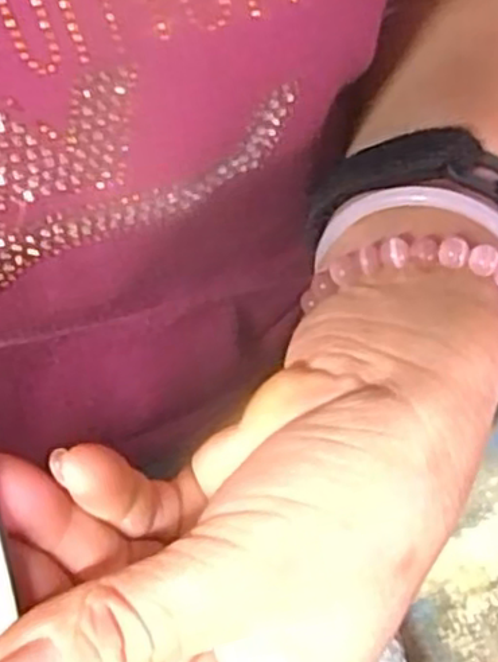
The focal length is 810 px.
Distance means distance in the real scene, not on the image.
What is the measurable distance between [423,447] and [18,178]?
0.120 metres

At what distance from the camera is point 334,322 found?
0.207 metres

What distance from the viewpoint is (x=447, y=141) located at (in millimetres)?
230

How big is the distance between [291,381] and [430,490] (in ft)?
0.151

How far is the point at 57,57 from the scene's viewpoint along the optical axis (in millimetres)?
196

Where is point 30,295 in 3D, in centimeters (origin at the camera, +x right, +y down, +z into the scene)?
(-5.9, -0.9, 23.1)

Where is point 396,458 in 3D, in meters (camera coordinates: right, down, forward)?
(0.031, 0.027, 0.166)

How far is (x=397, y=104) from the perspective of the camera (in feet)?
0.857

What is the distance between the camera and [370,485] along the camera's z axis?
0.532 feet

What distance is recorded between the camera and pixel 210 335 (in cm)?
33.7

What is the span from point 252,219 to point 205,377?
0.101 meters

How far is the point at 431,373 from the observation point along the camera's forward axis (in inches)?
7.10

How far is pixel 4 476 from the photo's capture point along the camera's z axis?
0.168 m

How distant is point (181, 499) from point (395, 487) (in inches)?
2.43

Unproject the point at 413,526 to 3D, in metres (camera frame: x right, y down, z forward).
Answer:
(0.035, 0.041, 0.163)

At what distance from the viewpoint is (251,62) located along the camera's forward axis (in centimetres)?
20.6

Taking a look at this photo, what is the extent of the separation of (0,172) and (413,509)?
0.128 meters
